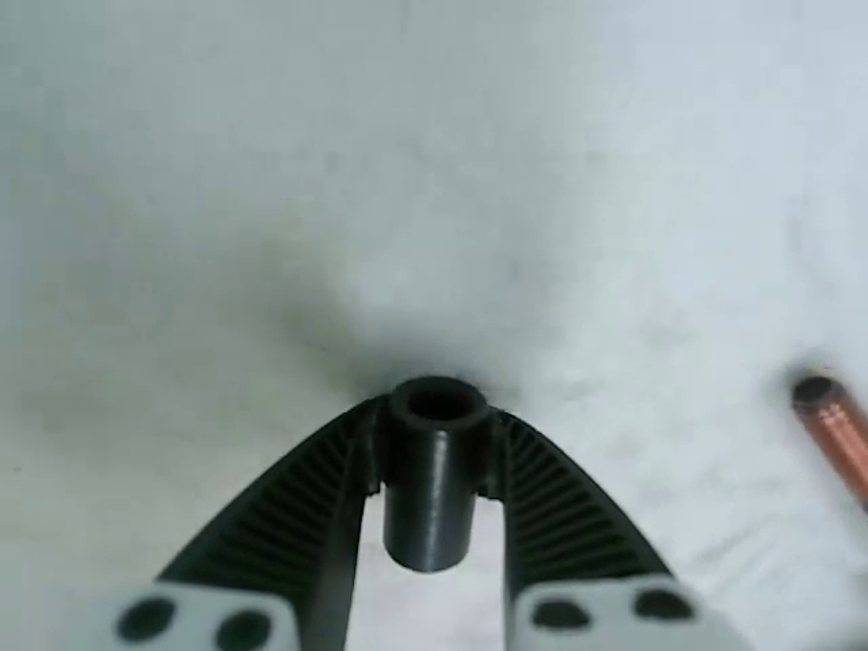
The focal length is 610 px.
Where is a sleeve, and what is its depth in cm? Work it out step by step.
Location: (436, 475)
Endpoints: (429, 571), (446, 378)
Span in pixels = sqrt((446 - 429)**2 + (571 - 378)**2) = 194 px
Physical span ~ 4.1 cm
Distance from the camera = focal length * physical span / span in pixels = 610 * 4.1 / 194 = 12.9 cm
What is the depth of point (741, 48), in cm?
10.1
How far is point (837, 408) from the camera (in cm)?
12.3
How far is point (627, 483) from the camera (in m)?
0.140
